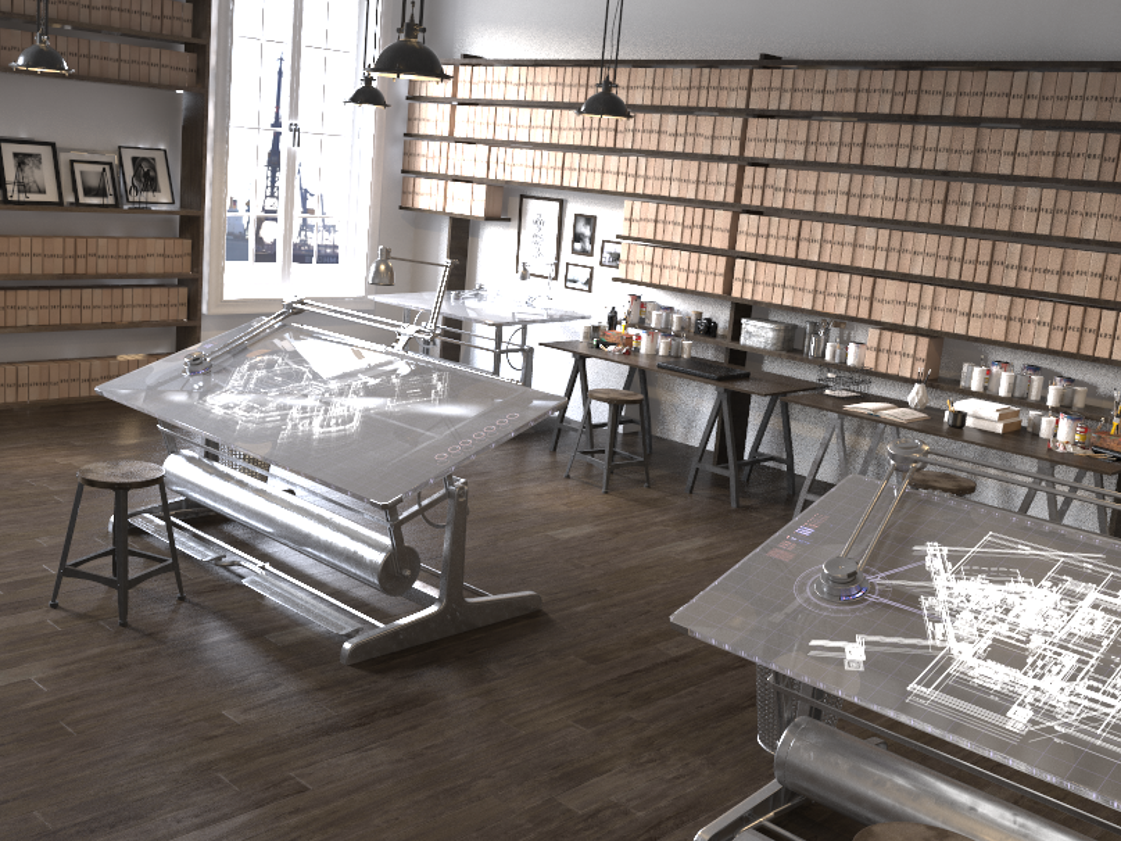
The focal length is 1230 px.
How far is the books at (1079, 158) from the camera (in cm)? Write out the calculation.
Opposite edges: (1081, 131), (1074, 179)
Real span ≈ 23.2 cm
Span in the image = sqrt((1081 - 1074)^2 + (179 - 131)^2) = 49 px
Distance from the camera = focal length * real span / span in the image = 1230 * 23.2 / 49 = 582.4 cm
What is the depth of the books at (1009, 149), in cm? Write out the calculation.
Opposite edges: (1011, 129), (1004, 174)
Real span ≈ 22.9 cm
Span in the image = sqrt((1011 - 1004)^2 + (174 - 129)^2) = 46 px
Distance from the camera = focal length * real span / span in the image = 1230 * 22.9 / 46 = 612.3 cm
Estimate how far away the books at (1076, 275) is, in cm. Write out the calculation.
Opposite edges: (1078, 250), (1070, 295)
Real span ≈ 21.9 cm
Span in the image = sqrt((1078 - 1070)^2 + (295 - 250)^2) = 46 px
Distance from the camera = focal length * real span / span in the image = 1230 * 21.9 / 46 = 585.6 cm
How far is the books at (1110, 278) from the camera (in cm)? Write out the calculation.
Opposite edges: (1105, 253), (1097, 298)
Real span ≈ 21.8 cm
Span in the image = sqrt((1105 - 1097)^2 + (298 - 253)^2) = 46 px
Distance from the camera = focal length * real span / span in the image = 1230 * 21.8 / 46 = 582.9 cm
